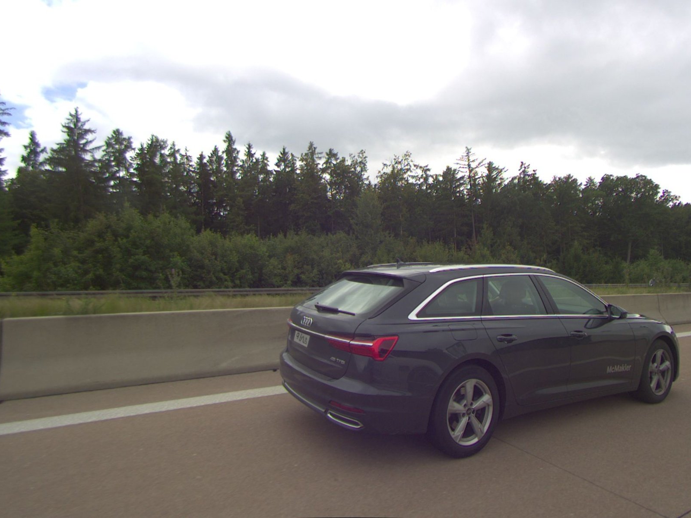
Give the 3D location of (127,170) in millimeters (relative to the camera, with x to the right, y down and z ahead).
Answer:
(-37980, -14804, 75103)

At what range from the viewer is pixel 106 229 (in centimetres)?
3621

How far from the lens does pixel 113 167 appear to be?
2841 inches

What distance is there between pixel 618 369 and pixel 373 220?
4563 cm

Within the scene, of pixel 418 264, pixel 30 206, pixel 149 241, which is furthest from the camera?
pixel 30 206

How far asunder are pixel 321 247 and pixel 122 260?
23.0 metres

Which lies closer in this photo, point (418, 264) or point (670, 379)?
point (670, 379)

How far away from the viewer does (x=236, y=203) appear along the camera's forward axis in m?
75.7

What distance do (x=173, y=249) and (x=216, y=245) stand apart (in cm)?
391

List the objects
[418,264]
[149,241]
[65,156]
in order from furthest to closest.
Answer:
1. [65,156]
2. [418,264]
3. [149,241]

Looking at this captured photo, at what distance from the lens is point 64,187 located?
66115mm

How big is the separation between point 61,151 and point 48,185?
5.45 metres

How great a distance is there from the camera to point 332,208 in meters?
74.2

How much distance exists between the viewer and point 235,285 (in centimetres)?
4110

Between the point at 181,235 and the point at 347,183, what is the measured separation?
4378 centimetres

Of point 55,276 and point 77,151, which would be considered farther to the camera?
point 77,151

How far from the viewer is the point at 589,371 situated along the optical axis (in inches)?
235

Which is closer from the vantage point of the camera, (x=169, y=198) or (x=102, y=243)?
(x=102, y=243)

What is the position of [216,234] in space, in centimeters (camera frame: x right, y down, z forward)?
(-1200, -222, 3988)

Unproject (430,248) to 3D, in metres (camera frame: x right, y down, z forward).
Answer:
(10.53, -1.27, 52.36)

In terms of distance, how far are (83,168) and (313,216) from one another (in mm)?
36773

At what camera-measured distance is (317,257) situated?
48.8m

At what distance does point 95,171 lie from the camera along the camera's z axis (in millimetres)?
70841
